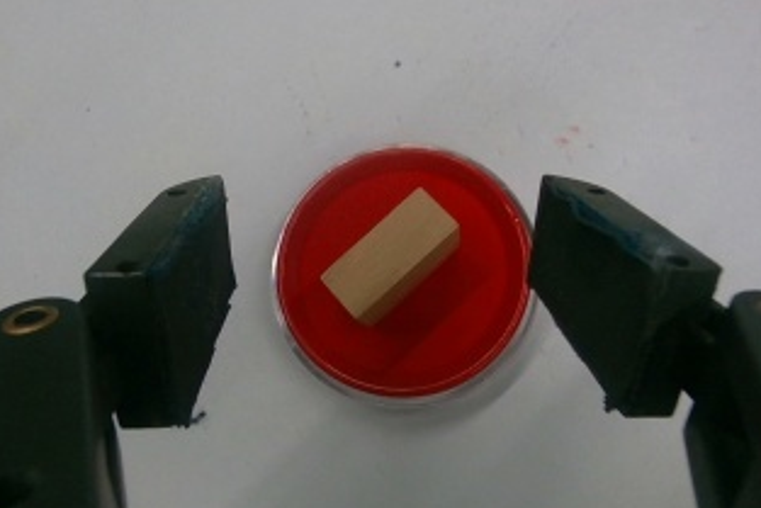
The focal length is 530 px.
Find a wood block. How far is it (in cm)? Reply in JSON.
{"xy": [390, 256], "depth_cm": 13.5}
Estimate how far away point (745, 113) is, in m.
0.16
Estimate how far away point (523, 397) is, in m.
0.15
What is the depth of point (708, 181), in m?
0.16
